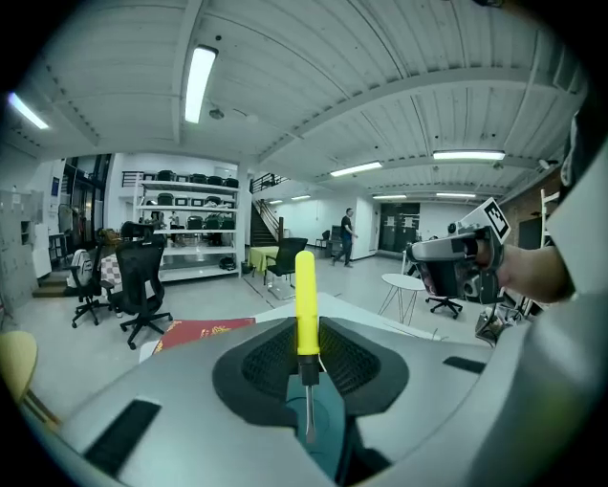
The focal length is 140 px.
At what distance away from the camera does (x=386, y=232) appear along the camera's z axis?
20.123ft

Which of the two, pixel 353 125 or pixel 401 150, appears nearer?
pixel 353 125

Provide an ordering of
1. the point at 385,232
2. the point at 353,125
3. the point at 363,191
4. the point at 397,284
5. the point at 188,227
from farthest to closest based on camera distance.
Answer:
the point at 385,232 → the point at 363,191 → the point at 188,227 → the point at 353,125 → the point at 397,284

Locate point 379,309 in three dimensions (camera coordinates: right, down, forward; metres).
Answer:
(1.206, 1.063, 2.044)

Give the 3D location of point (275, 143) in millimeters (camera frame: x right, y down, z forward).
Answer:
(-617, -2163, 2766)

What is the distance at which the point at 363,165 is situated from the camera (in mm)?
2650

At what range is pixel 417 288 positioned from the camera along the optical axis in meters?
1.154

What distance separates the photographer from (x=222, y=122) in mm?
1926

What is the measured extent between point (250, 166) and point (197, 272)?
279.7 centimetres

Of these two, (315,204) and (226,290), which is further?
(315,204)

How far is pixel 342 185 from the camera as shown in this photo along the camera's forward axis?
17.070 ft

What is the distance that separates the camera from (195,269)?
2677mm

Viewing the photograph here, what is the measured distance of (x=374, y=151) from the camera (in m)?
2.703

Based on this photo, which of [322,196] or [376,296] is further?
[322,196]

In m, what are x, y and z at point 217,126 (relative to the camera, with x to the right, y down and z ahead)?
(-1.589, -2.145, 2.009)

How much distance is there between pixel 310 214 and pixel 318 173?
2.045 metres

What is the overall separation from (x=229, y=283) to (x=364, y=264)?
4208 mm

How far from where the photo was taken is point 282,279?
123.39 inches

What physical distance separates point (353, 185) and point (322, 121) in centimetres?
353.2

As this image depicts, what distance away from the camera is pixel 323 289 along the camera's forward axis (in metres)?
2.760

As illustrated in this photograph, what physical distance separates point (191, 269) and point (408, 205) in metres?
7.738

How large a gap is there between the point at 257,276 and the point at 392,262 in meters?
5.102

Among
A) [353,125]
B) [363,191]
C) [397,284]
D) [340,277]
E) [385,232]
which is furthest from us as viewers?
[385,232]
